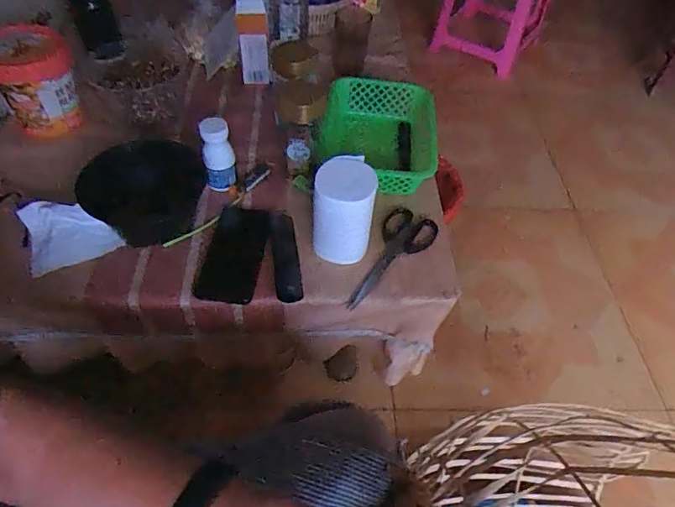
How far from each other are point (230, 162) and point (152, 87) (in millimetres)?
206

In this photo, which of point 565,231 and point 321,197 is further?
point 565,231

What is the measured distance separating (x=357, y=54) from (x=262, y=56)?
19.6 cm

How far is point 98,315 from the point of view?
0.64 meters

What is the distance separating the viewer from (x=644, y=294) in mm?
1155

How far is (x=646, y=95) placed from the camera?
5.841 ft

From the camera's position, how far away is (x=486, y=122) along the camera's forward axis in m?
1.64

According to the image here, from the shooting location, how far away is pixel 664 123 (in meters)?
1.71

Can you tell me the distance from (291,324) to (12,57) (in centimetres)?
59.9

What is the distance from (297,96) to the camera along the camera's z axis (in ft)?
2.23

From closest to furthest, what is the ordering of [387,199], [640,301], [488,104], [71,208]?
[71,208], [387,199], [640,301], [488,104]

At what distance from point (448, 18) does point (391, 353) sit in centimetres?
163.7

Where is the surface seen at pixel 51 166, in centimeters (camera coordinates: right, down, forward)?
(-49.2, -15.0, 81.5)

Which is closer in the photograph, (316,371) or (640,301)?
(316,371)

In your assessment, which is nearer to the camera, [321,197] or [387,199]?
[321,197]

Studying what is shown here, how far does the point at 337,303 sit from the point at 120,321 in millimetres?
300

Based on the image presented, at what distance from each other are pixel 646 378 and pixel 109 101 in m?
1.22

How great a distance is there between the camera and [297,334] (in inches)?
27.31

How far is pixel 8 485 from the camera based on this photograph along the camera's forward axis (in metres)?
0.34

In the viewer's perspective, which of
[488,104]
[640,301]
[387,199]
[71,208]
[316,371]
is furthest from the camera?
[488,104]

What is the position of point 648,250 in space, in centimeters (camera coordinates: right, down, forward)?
(81.1, -0.8, 123.4)

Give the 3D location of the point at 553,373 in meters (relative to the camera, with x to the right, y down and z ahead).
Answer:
(0.475, 0.265, 1.041)

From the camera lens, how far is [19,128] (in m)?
0.79
